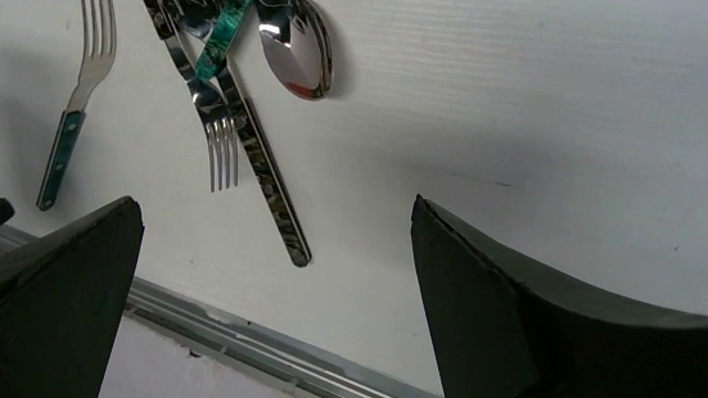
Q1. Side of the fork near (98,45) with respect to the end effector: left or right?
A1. The fork near (98,45)? left.

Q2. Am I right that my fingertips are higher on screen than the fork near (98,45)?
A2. No.

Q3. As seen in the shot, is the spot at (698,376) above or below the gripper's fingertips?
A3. In the shot, the spot at (698,376) is below the gripper's fingertips.

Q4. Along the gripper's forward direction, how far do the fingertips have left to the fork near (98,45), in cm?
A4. Estimated 19.2 cm.

